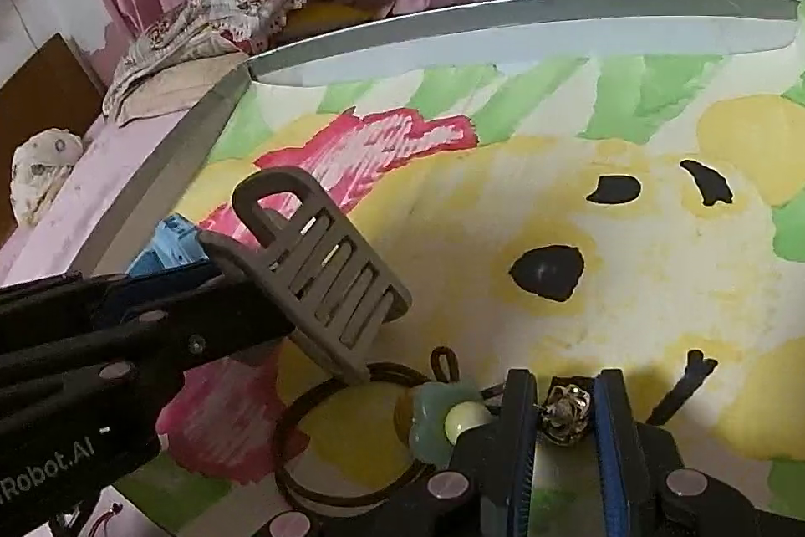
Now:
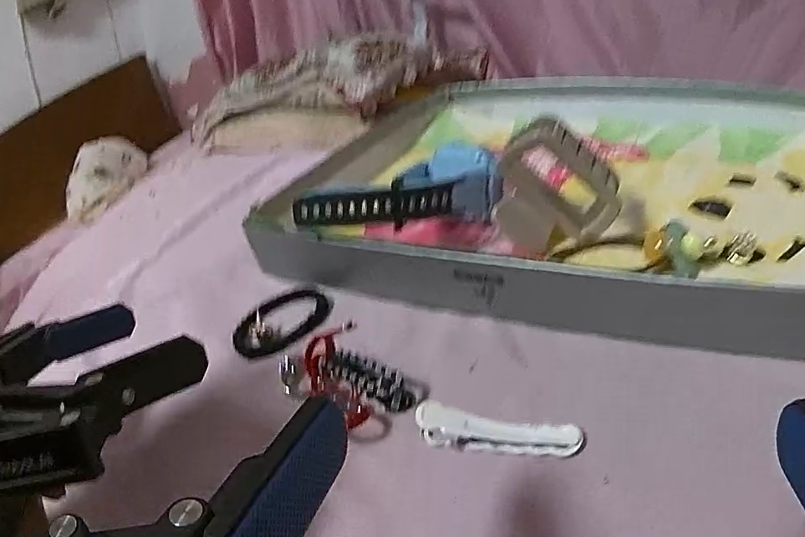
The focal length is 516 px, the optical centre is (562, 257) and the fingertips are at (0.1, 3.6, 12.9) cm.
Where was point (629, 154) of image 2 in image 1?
[452, 132]
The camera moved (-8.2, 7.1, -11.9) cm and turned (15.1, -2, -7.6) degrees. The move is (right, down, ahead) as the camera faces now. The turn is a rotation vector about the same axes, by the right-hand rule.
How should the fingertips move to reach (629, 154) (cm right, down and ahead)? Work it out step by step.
Match in image 1: (452, 132)
Lens distortion: small
Without the rotation = (452, 132) rotated by (-15.1, 2, 7.6) degrees = (482, 259)
Parallax in x = 482 - 629 = -147 px
Pixels from centre = 482 - 562 = -80 px
Depth = (focal length * move right - pixels from centre * move ahead) / parallax = (516 * (-8.2) - (-80) * (-11.9)) / (-147) = (-4231.2 - 952) / (-147) = -5183.2 / (-147) = 35.3 cm
Right of the camera ≈ 4.7 cm
Down from the camera ≈ -7.2 cm
From the fingertips = (right, down, depth) - fingertips = (4.7, -7.2, 35.3) - (0.1, 3.6, 12.9) = (4.6, -10.8, 22.4) cm
Between the fingers? no
